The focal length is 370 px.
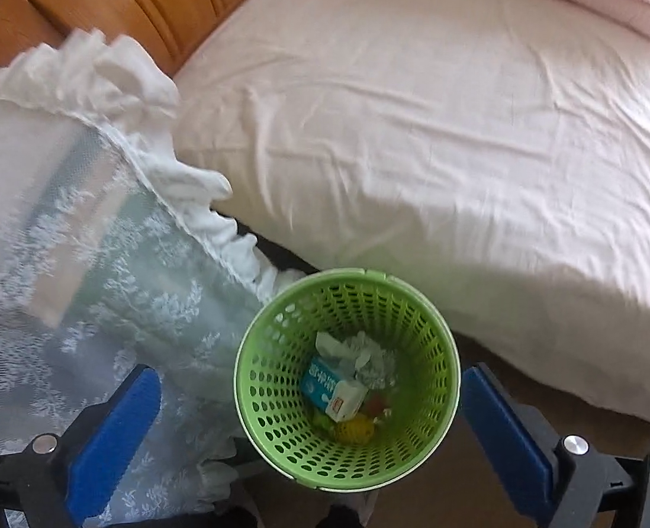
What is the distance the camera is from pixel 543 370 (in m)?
0.526

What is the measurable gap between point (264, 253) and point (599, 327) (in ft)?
1.794

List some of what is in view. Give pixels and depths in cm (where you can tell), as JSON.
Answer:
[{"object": "white lace cloth", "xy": [32, 254]}, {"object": "green perforated waste basket", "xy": [293, 313], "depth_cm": 48.7}, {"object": "pink bed", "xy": [457, 100], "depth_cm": 55.1}]

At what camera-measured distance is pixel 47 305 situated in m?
0.232

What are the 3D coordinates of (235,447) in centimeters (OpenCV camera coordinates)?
(-18.0, 37.6, 66.4)

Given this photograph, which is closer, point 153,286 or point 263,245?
point 153,286

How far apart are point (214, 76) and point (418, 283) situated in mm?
588

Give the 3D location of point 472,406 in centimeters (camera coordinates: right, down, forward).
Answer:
(4.5, 4.3, 9.8)

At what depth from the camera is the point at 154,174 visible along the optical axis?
29.9 centimetres

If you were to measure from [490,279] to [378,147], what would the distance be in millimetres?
255

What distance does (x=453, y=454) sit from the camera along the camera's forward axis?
2.588ft

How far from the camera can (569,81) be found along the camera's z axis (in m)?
0.534

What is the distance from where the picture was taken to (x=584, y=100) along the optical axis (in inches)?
20.16

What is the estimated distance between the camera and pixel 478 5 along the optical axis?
0.656 meters

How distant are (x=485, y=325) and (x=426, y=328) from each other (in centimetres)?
12.6

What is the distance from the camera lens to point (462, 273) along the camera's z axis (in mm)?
460
